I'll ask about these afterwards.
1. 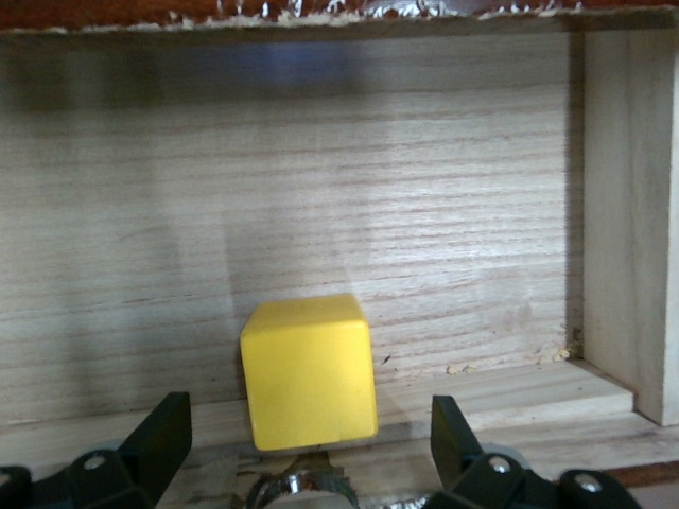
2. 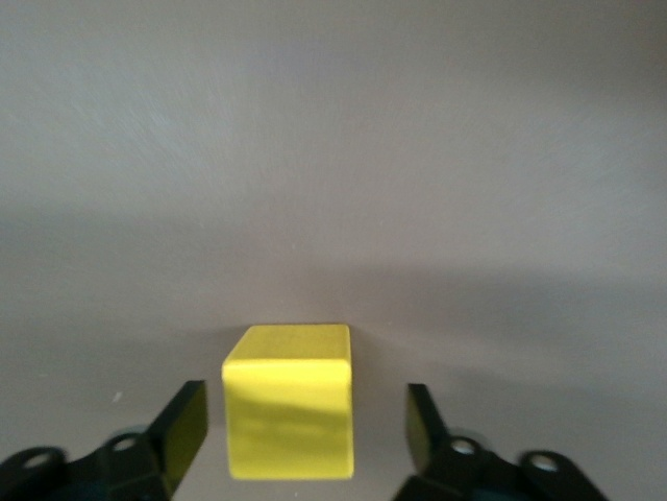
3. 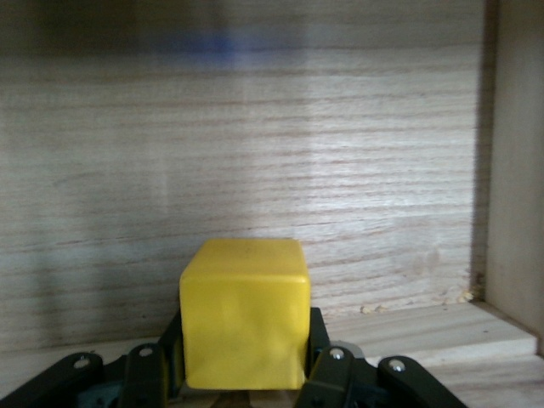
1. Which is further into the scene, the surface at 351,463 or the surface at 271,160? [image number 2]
surface at 271,160
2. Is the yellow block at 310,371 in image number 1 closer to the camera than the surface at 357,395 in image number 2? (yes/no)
yes
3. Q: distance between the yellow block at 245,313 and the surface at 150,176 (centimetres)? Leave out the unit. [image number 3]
8.3
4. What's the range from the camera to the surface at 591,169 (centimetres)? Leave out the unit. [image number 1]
19.6
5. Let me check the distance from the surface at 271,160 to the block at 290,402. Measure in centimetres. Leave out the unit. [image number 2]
10.9
